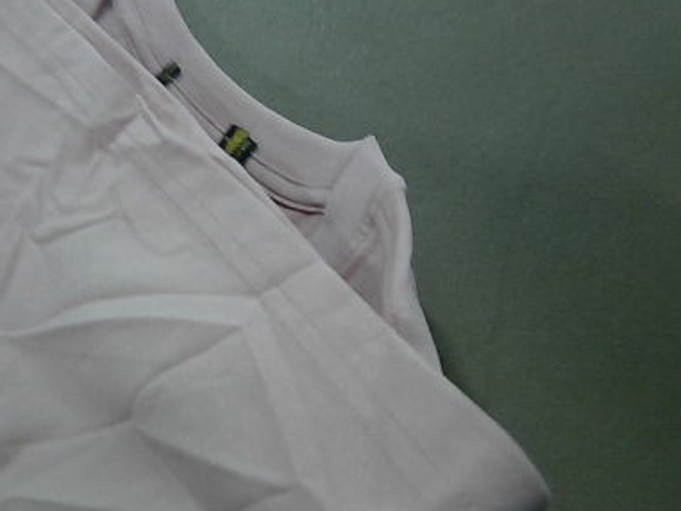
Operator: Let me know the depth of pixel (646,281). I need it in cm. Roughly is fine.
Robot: About 30 centimetres.
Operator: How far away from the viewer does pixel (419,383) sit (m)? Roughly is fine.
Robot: Roughly 0.24 metres from the viewpoint.
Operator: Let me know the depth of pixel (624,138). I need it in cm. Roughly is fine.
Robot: Estimated at 31 centimetres.
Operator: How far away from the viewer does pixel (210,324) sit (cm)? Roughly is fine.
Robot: 28 centimetres.
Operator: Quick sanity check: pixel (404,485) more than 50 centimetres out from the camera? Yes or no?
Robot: No
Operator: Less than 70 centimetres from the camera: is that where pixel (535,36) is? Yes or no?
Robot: Yes
